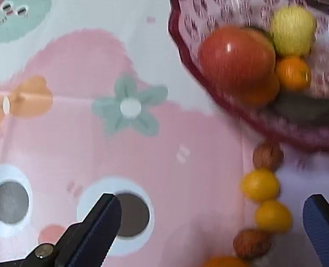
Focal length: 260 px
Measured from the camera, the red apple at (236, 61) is 19.0 centimeters away.
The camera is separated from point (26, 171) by 22.4 centimeters.
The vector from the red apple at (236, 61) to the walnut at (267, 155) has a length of 9.7 centimeters.
